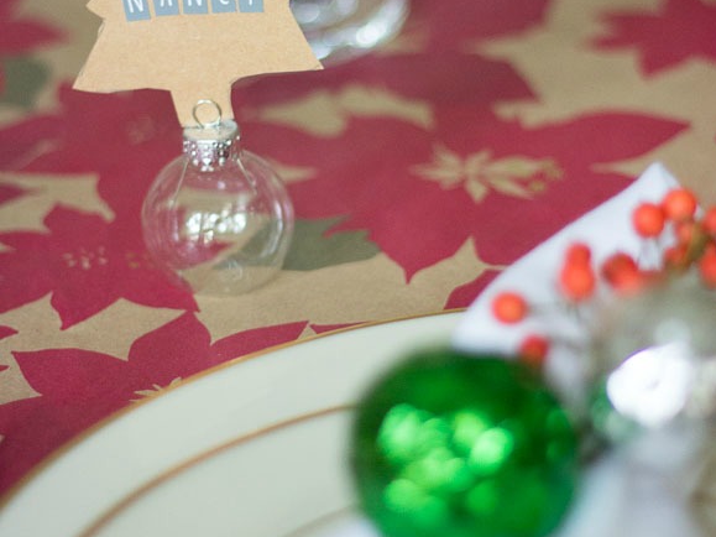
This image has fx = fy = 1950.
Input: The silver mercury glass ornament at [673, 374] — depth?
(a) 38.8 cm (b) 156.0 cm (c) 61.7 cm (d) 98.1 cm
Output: (a) 38.8 cm
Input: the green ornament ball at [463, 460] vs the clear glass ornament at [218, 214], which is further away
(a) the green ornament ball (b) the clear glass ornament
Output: (b) the clear glass ornament
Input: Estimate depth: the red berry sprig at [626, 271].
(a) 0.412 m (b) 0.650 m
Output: (a) 0.412 m
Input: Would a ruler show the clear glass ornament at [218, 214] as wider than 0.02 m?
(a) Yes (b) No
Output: (a) Yes
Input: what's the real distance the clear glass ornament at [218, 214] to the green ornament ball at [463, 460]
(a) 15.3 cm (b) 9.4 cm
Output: (a) 15.3 cm
